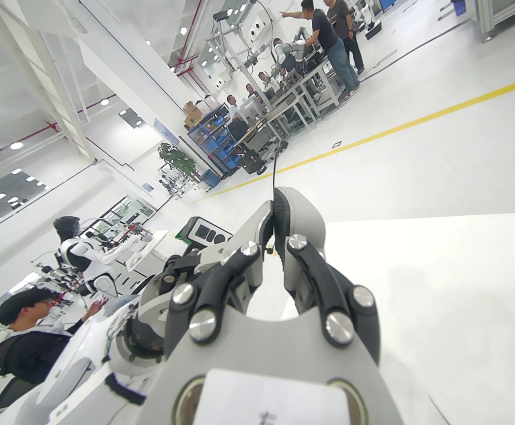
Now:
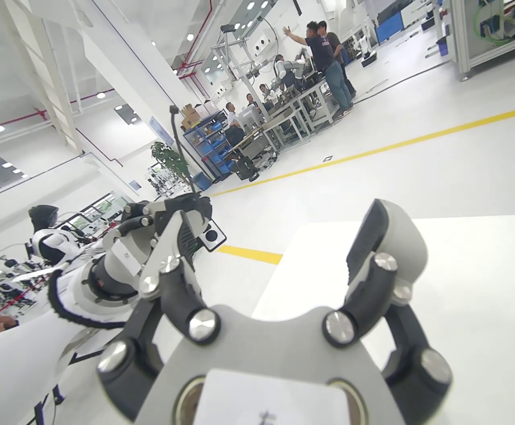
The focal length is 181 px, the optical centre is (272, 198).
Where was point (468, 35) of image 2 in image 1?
out of view
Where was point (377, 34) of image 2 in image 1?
[380, 1]
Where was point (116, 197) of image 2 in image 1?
[132, 200]
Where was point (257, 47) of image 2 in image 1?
[253, 32]
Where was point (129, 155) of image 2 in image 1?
[139, 158]
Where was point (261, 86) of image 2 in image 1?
[260, 74]
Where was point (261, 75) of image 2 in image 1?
[260, 63]
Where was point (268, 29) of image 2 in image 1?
[261, 11]
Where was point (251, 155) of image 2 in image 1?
[256, 148]
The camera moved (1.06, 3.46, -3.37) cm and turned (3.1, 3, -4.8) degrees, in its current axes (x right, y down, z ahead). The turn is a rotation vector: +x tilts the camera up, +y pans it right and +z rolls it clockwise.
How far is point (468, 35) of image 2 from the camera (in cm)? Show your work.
Same point in image 1: out of view, so can't triangulate
Estimated depth: about 189.5 cm
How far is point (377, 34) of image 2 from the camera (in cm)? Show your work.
Same point in image 1: (380, 1)
Lens distortion: small
Corrected for the turn = (380, 1) rotated by (-3.1, -3, 4.8) degrees = (377, 35)
Shift in y = 35 - 34 = 1 px, too small to triangulate
Estimated depth: about 509.5 cm
